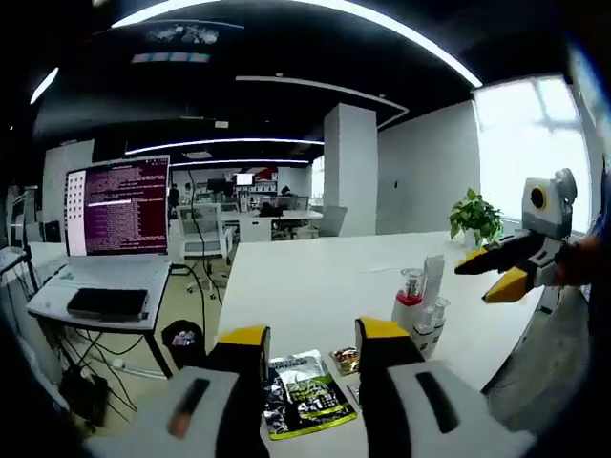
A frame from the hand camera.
Input: Pick the nearer of the worktop near (315, 277) and the spot at (279, 212).
Options: the worktop near (315, 277) | the spot at (279, 212)
Output: the worktop near (315, 277)
Input: How much greater is the camera distance to the spot at (244, 215) than to the spot at (410, 299)?
Options: 2.6 m | 7.7 m | 4.5 m | 1.5 m
Output: 2.6 m
Input: Estimate the distance between the camera and the spot at (450, 179).
Options: 1.6 m | 0.7 m | 2.4 m | 1.0 m
Output: 2.4 m
Input: Which sits in front relative to the camera, the spot at (452, 214) or the spot at (161, 292)?
Options: the spot at (161, 292) | the spot at (452, 214)
Output: the spot at (161, 292)
Input: How far does the spot at (424, 115) lie from the point of view of this shot?
Options: 1.8 m | 2.7 m
Output: 2.7 m
Input: From the worktop near (315, 277), how far is the spot at (450, 179)?
Options: 4.6 m | 2.9 m
Output: 2.9 m
